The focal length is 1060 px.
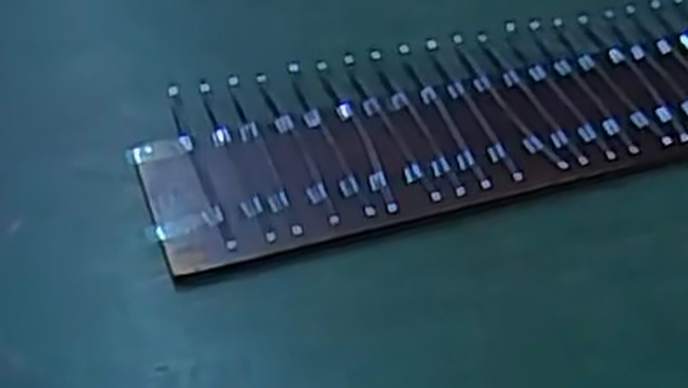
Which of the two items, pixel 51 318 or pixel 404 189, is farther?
pixel 404 189

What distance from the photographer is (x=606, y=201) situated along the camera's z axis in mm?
379

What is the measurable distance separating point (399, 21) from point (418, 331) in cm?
14.9

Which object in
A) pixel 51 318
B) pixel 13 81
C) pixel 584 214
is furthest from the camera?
pixel 13 81

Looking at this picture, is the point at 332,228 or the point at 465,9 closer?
the point at 332,228

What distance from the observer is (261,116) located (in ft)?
1.328

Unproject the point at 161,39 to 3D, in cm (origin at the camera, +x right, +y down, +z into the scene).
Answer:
(-7.5, -6.3, 44.3)

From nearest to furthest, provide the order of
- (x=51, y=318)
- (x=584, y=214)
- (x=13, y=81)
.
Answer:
(x=51, y=318), (x=584, y=214), (x=13, y=81)

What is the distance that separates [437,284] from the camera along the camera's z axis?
1.163 feet

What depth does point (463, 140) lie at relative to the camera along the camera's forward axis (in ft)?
1.292

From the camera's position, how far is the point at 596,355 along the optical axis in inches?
13.20

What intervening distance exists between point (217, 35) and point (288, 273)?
0.130 m

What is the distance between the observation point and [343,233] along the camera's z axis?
0.365m

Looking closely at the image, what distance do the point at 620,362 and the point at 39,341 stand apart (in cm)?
18.3

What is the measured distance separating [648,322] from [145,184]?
18.0 cm

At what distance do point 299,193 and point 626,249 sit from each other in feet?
0.382

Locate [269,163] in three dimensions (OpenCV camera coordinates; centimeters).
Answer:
(-2.7, -1.1, 38.6)

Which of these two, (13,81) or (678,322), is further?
(13,81)

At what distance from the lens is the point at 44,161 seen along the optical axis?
385 mm

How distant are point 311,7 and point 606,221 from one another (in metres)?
0.152

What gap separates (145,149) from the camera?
0.386 metres

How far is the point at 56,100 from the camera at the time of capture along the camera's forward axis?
41.0cm

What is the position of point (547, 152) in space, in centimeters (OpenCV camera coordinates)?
(7.6, -1.5, 39.1)
